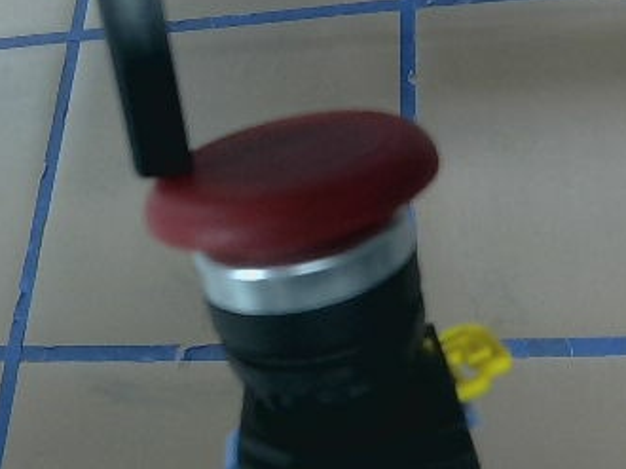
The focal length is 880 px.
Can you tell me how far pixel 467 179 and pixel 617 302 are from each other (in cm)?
11.0

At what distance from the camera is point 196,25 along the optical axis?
2.002ft

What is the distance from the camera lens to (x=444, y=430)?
0.425ft

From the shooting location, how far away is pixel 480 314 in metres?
0.487

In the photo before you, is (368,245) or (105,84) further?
(105,84)

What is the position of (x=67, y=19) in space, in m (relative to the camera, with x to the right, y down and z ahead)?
(-0.180, -0.157, 0.636)

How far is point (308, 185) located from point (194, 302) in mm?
426

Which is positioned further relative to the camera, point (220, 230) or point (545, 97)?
point (545, 97)

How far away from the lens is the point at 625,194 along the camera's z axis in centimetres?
50.2

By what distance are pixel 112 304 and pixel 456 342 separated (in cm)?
41.0

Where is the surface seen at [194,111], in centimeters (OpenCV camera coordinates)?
(-7.9, -8.2, 57.9)

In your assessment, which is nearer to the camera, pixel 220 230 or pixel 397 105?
pixel 220 230

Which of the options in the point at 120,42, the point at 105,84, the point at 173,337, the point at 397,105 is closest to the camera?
the point at 120,42

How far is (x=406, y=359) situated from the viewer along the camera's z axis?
0.128 metres

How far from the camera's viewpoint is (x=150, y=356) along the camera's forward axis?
20.22 inches

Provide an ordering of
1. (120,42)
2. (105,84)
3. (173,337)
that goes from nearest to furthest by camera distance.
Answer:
(120,42)
(173,337)
(105,84)

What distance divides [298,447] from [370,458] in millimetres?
11

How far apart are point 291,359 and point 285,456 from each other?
1.8 centimetres

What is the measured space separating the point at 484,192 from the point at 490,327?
0.083 m

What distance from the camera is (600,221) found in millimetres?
498

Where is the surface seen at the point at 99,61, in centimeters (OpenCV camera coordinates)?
(-15.1, -12.2, 61.4)

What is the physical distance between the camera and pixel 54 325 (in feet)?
1.748

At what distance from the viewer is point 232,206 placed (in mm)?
104
